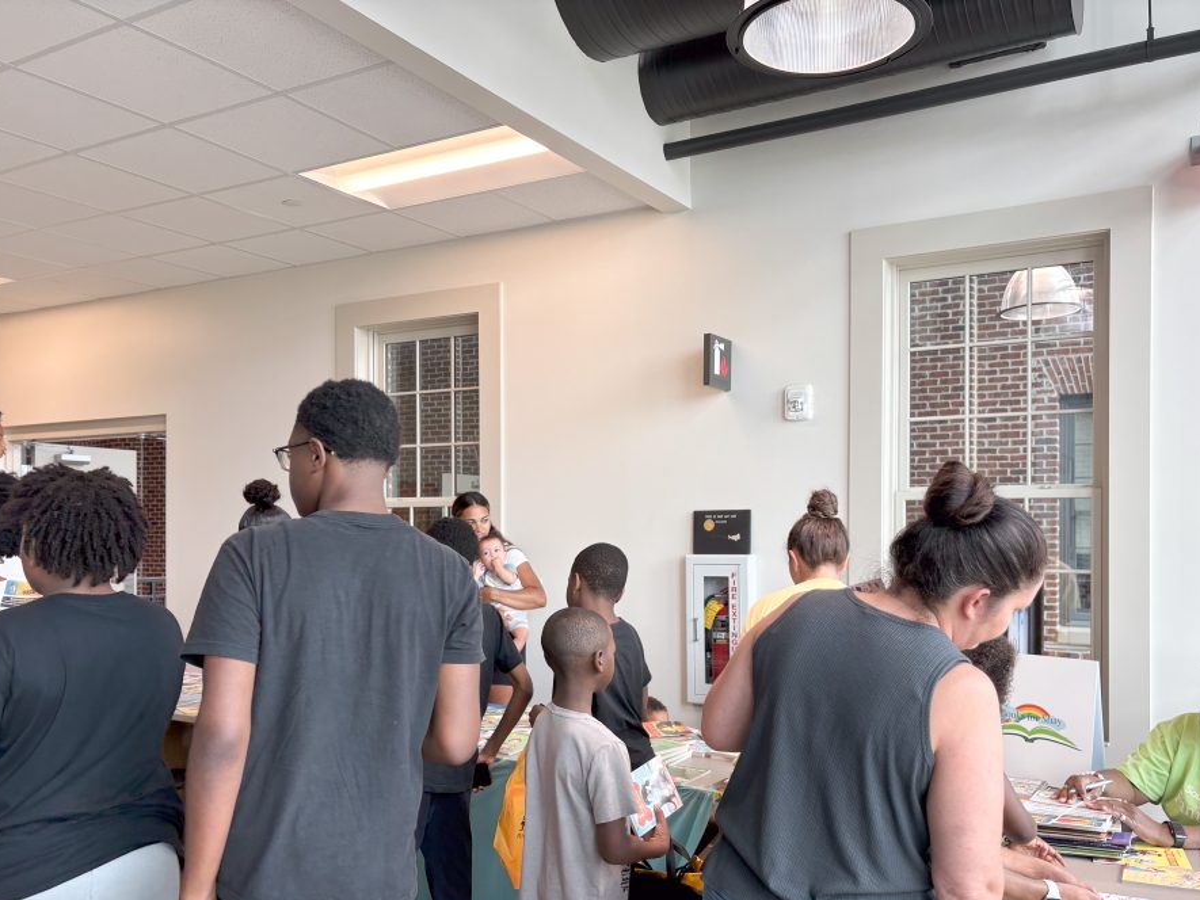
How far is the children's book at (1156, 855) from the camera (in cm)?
239.3
